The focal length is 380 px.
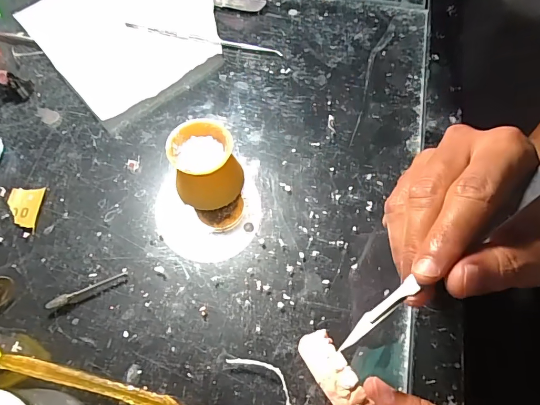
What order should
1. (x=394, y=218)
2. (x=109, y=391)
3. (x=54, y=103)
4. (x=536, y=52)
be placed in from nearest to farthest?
(x=394, y=218), (x=109, y=391), (x=54, y=103), (x=536, y=52)

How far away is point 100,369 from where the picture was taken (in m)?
0.240

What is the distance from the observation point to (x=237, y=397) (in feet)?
0.753

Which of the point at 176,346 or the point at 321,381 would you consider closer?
the point at 321,381

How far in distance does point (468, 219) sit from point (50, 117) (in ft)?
1.087

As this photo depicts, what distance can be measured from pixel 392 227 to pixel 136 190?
0.193 metres

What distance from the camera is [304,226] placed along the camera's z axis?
279 millimetres

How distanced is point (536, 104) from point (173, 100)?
5.297 ft

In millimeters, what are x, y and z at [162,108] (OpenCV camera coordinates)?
(-92, -81, 335)

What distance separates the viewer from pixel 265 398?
229 mm

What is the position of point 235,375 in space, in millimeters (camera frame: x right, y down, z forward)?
(-21, 105, 236)

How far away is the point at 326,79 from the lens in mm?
346

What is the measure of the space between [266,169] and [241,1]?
0.197 meters

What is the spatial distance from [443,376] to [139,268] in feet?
0.684

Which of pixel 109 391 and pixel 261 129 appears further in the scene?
pixel 261 129

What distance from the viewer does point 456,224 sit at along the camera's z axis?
167 mm

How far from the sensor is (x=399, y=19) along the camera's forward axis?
37.7 cm

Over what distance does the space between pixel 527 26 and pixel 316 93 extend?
66.22 inches

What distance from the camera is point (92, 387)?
0.742 feet

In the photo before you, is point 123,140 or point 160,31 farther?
point 160,31

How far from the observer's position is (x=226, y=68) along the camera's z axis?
35.4 cm

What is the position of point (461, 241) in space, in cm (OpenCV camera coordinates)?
(8.3, 1.7, 16.4)

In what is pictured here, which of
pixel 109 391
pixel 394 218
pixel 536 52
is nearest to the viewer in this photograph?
pixel 394 218
